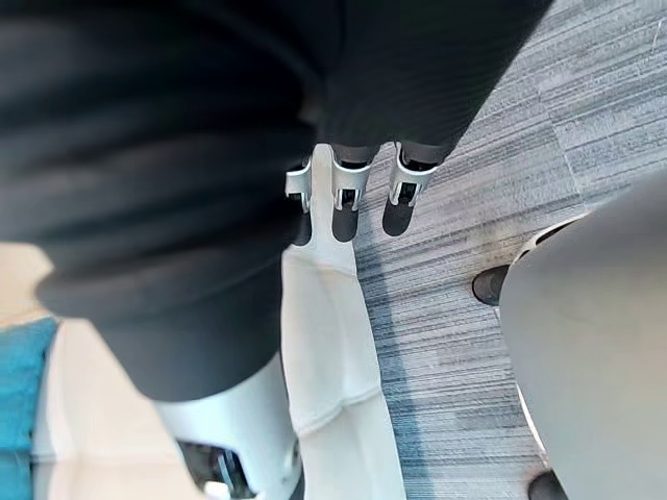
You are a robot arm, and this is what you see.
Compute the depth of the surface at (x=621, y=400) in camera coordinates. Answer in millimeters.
129 mm

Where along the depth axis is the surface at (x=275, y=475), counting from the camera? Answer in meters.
0.079 m

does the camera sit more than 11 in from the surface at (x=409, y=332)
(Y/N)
Y

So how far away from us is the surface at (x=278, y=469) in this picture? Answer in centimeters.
7.9 cm

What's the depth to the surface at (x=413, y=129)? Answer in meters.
0.089 m

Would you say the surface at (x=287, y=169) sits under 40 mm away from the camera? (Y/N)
N

